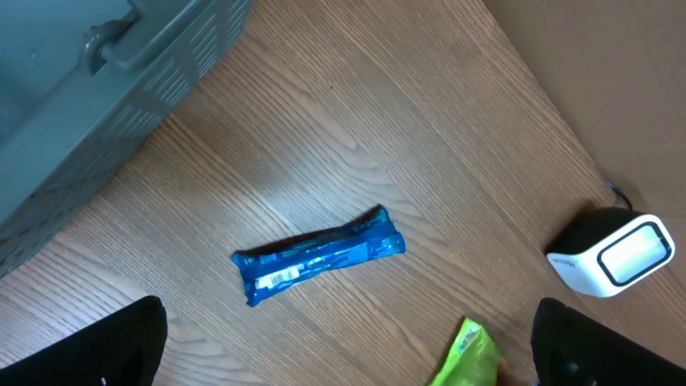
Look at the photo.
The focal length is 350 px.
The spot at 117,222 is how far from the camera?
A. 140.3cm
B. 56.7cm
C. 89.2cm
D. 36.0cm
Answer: D. 36.0cm
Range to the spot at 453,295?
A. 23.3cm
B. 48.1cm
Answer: B. 48.1cm
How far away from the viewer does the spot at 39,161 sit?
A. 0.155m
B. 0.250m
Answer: A. 0.155m
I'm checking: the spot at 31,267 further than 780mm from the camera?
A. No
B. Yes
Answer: A. No
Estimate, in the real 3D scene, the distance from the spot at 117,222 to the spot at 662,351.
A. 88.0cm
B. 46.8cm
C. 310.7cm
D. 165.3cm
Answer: A. 88.0cm
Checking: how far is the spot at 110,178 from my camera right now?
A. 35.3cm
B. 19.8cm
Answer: A. 35.3cm
